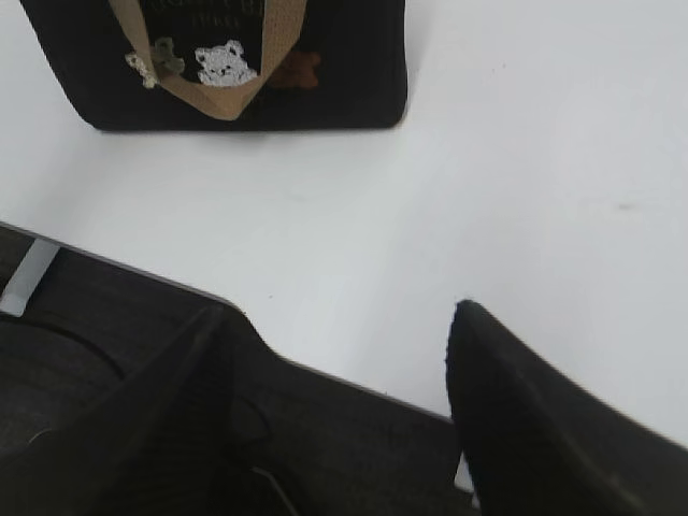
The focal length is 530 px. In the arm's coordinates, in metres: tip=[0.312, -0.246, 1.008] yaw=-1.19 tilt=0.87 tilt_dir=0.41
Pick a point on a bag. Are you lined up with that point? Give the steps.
Bag: at (344, 87)
Spot straight below the gripper: (348, 473)
Offset right in the image ≈ 0.002 m
Offset up in the image ≈ 0.225 m
Image right, in the arm's axes = (cos(yaw), sin(yaw)) = (cos(-1.19), sin(-1.19)) = (0.372, -0.928)
Image up, in the arm's axes = (-sin(yaw), cos(yaw)) = (0.928, 0.372)
Move = offset right × image right + offset up × image up = 0.002 × (0.372, -0.928) + 0.225 × (0.928, 0.372) = (0.210, 0.082) m
New position = tip + move = (0.312, -0.246) + (0.210, 0.082) = (0.522, -0.164) m
Length of the move = √(0.210² + 0.082²) = 0.225 m
Lined up (within 0.02 m)? 0.225 ≥ 0.02, so no
